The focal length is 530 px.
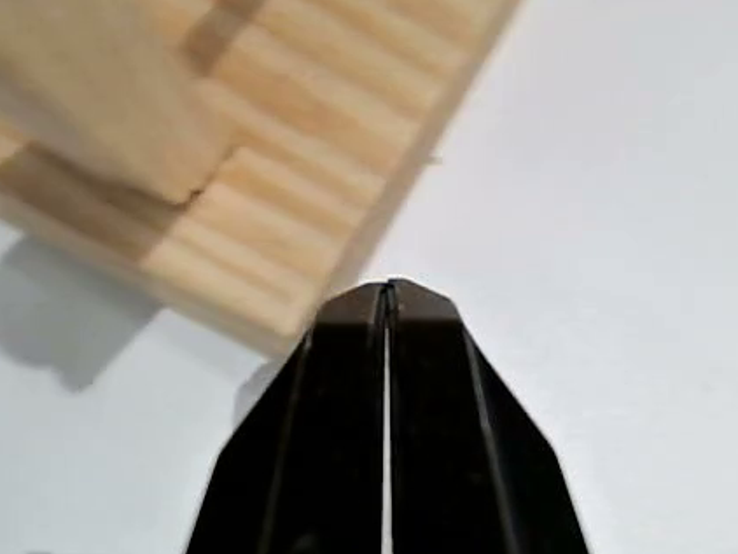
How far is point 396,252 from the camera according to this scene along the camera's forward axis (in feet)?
0.431

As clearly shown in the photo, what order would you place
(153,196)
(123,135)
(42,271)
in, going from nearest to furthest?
(123,135) → (153,196) → (42,271)

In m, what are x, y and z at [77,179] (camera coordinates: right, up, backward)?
(-0.063, 0.021, -0.117)

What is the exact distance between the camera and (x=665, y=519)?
0.107 metres

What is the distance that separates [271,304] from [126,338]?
0.146 feet

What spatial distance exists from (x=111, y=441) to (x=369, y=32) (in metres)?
0.111

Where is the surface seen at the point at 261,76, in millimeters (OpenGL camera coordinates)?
(-24, 46, -120)

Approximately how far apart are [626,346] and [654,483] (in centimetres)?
2.9

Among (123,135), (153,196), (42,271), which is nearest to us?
(123,135)

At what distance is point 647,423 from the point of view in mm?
114

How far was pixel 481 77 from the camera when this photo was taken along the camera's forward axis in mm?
148

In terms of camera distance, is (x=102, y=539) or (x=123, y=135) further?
(x=102, y=539)

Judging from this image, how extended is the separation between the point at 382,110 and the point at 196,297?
58mm

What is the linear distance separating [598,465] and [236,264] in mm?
86

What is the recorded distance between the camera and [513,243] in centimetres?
13.1

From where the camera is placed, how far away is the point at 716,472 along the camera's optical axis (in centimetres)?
11.0

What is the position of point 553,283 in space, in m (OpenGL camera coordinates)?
(0.044, -0.002, -0.126)

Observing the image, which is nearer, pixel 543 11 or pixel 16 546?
pixel 16 546

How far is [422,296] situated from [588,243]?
0.206ft

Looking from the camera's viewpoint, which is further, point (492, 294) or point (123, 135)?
point (492, 294)

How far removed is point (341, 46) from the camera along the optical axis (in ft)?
0.404

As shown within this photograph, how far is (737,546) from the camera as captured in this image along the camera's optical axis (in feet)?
0.344

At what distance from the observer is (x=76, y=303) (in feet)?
0.432
